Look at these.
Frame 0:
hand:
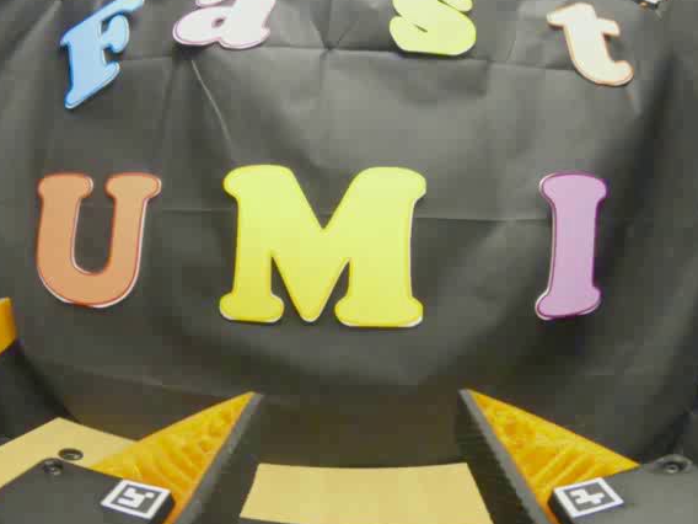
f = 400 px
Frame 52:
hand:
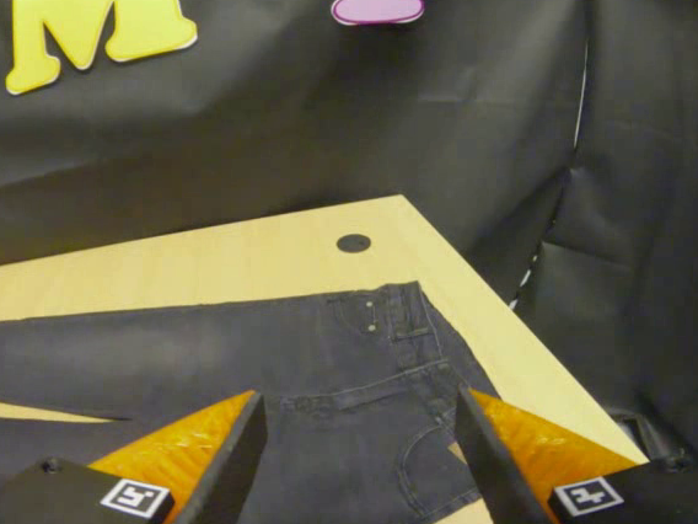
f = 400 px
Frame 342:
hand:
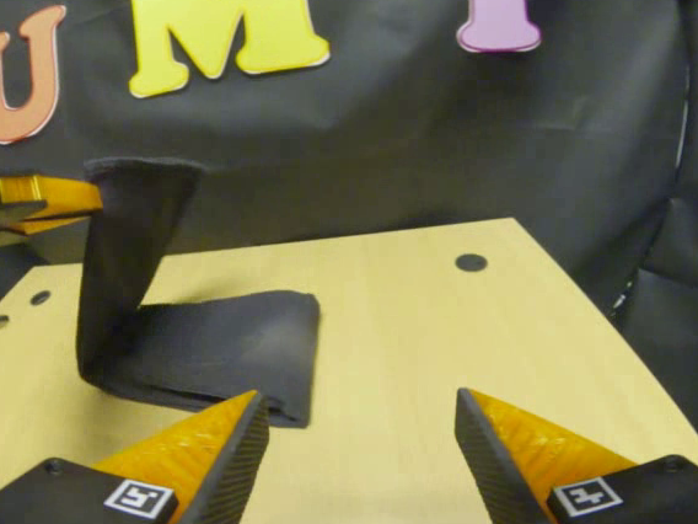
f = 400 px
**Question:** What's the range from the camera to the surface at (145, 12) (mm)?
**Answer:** 477 mm.

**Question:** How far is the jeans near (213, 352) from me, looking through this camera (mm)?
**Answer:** 453 mm.

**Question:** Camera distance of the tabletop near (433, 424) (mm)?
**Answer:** 367 mm.

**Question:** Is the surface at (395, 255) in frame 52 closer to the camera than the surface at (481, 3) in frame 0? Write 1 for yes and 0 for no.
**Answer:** 1

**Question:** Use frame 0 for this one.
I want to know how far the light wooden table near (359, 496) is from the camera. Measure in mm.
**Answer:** 584 mm.

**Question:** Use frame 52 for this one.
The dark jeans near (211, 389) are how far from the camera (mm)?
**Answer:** 350 mm.

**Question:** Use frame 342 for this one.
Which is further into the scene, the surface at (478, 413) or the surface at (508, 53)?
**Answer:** The surface at (508, 53).

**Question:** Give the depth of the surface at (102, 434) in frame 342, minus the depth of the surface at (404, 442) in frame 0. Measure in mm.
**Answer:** -304 mm.

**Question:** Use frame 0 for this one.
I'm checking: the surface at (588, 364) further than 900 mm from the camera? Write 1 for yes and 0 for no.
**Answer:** 0

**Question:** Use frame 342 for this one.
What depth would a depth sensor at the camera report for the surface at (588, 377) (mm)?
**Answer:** 362 mm.

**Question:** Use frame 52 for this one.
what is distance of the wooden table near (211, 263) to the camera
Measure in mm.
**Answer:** 589 mm.

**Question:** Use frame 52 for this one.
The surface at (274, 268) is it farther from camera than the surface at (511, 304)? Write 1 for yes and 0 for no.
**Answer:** 0

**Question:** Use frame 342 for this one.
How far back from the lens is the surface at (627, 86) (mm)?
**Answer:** 549 mm.

